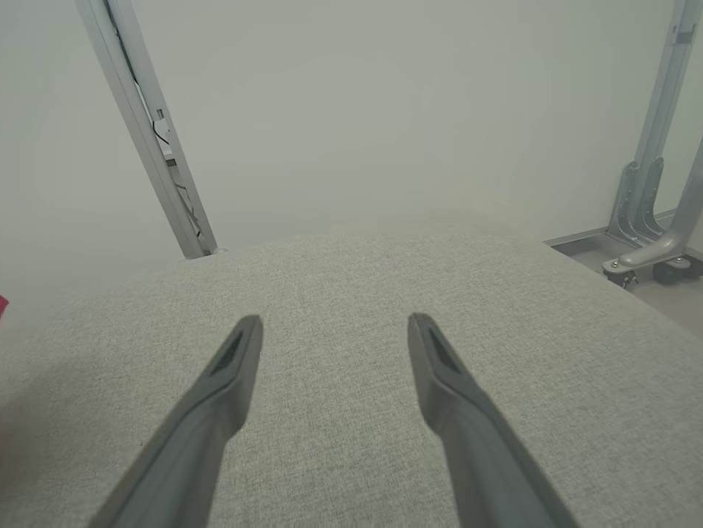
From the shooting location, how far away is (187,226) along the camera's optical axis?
690 mm

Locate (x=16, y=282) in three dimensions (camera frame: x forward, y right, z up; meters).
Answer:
(0.633, -0.637, -0.033)

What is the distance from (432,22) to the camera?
2.100ft

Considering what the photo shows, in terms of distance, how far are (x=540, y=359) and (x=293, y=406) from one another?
0.150 m

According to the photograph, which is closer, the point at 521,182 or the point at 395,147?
the point at 395,147

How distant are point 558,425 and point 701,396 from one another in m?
0.082

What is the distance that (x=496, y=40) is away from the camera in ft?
2.225

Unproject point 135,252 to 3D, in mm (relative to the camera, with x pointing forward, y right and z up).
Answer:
(675, -420, 22)

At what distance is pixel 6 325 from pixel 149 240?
371 millimetres

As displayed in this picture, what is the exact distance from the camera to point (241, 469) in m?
0.170

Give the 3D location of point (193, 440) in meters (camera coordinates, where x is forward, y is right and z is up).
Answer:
(0.063, -0.029, -0.033)

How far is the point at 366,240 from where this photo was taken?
15.46 inches

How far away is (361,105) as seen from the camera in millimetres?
672

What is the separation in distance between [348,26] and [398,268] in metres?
0.484

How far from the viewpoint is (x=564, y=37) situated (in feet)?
2.306

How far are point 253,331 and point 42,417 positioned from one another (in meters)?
0.217

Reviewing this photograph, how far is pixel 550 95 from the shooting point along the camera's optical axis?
749 millimetres

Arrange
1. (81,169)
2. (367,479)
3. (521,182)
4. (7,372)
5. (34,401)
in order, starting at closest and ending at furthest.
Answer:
(367,479) < (34,401) < (7,372) < (81,169) < (521,182)

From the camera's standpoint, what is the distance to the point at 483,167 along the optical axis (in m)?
0.790

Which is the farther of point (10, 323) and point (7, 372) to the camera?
point (10, 323)

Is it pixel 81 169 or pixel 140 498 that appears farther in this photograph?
pixel 81 169

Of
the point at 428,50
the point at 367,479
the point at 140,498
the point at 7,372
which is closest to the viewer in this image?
the point at 140,498

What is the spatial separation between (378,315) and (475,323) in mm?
68
